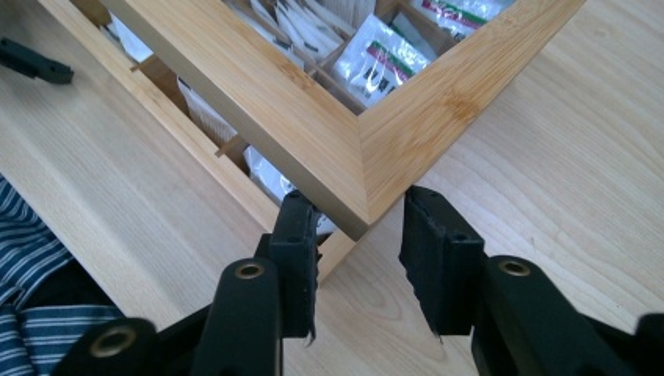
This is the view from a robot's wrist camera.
Give me the range from the camera to the spot at x=638, y=285. A rough figure will do.
232 mm
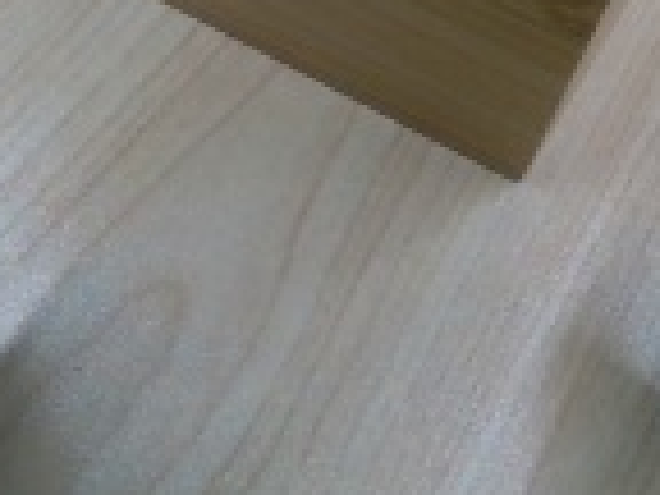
Give me the range from the camera to the spot at x=318, y=465. A rough figure will do.
98 mm
